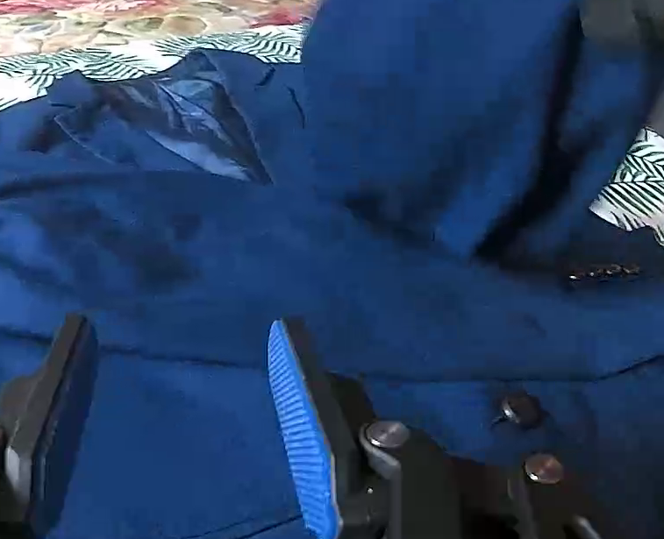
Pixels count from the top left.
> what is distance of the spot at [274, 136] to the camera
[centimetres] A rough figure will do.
42 cm
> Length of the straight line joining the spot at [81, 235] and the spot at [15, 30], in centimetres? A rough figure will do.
57 cm
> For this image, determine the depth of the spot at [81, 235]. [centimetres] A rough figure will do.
25 cm
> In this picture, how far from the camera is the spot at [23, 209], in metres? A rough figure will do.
0.25 m
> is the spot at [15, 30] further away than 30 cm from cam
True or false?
true
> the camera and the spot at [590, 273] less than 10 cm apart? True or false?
false
